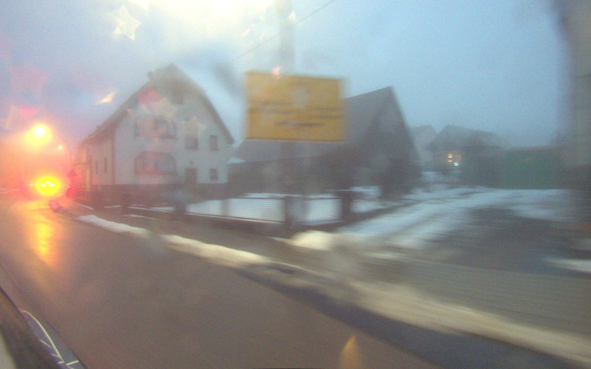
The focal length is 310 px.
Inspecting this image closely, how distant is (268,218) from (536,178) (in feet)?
53.2

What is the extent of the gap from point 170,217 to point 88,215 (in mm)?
8175

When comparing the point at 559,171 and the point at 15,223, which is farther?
the point at 559,171

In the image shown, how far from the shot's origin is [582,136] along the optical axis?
29.0 feet

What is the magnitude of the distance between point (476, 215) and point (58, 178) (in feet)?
33.8

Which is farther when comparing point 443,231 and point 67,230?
point 67,230

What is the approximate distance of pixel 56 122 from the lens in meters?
2.34

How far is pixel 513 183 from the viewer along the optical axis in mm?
17780

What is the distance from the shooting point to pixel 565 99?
9120 mm

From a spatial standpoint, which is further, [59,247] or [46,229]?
[46,229]

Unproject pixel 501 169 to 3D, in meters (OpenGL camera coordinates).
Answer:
(12.47, 0.82, -18.15)

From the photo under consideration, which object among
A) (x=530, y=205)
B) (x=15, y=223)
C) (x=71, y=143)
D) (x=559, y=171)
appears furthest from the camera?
(x=559, y=171)

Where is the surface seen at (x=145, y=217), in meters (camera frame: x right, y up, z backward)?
(-6.45, -1.48, -13.64)

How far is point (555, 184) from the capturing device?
16.3m

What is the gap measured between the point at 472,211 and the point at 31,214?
24.2 meters

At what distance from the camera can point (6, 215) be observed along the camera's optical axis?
18460 millimetres

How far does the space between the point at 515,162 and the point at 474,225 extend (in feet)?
42.0

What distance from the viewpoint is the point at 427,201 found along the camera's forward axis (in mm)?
11998

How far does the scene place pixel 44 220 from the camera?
15513mm

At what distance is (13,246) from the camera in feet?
26.5

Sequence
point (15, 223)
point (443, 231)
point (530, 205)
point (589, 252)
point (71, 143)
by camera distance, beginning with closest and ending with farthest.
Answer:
point (71, 143) < point (589, 252) < point (443, 231) < point (530, 205) < point (15, 223)

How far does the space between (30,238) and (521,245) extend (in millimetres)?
12943

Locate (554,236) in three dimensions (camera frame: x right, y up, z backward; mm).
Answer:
(5483, -1069, -6383)
